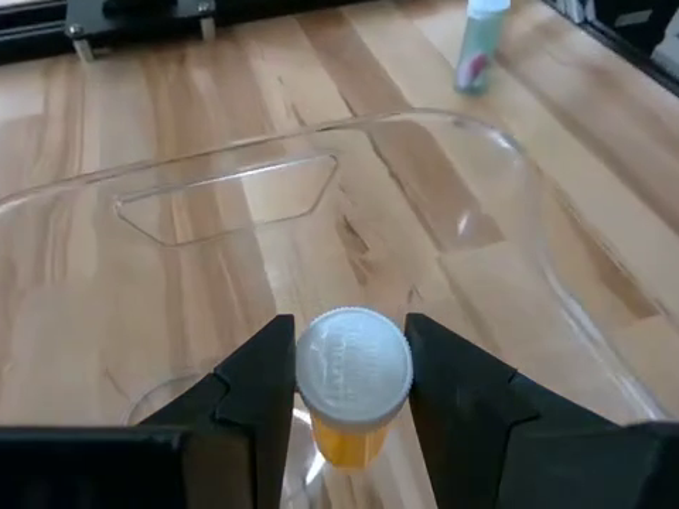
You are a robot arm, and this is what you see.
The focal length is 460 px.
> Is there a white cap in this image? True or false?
True.
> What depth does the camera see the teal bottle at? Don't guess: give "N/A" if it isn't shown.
Approx. 12.7 in.
